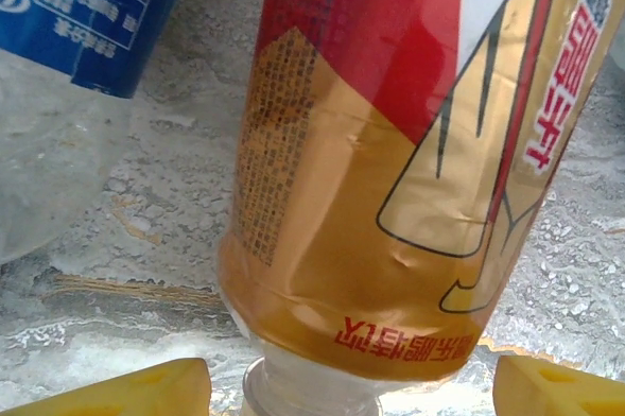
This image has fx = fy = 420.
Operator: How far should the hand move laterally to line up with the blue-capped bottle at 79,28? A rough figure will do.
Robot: 4 cm to the left, approximately.
